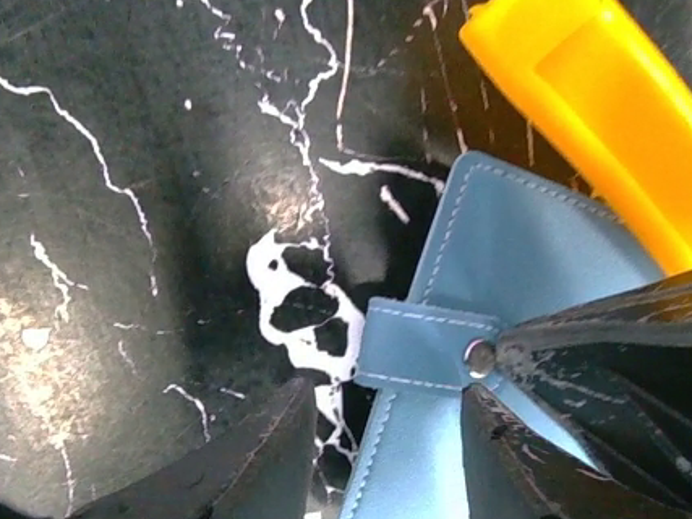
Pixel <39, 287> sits 14.8 centimetres from the camera.
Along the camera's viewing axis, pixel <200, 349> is 15.8 centimetres out.
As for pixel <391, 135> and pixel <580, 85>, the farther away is pixel <391, 135>.
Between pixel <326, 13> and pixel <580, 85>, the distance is 6.3 centimetres.
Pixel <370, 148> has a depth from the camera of 16.3 centimetres.
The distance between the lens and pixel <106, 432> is 15.4 centimetres.
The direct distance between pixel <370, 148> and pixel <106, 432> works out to 9.5 centimetres.
